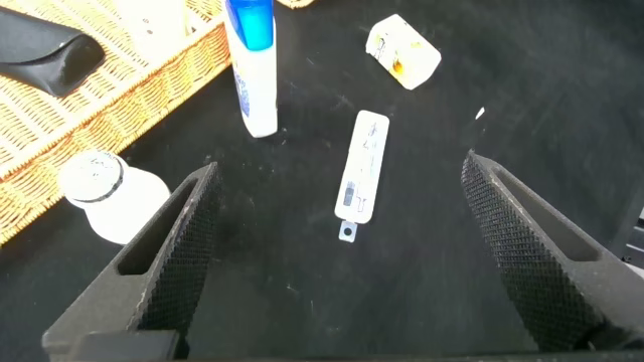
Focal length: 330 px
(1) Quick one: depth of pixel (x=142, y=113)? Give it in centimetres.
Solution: Looks like 32.2 centimetres.
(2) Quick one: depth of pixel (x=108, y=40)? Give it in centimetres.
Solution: Somewhere near 37.8 centimetres.
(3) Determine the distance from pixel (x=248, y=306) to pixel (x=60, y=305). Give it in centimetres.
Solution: 15.5 centimetres
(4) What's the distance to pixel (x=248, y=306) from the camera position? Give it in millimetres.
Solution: It's 279 millimetres away.
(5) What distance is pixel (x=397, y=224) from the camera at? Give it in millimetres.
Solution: 321 millimetres from the camera.
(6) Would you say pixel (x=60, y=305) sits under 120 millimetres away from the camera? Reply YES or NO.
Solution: NO
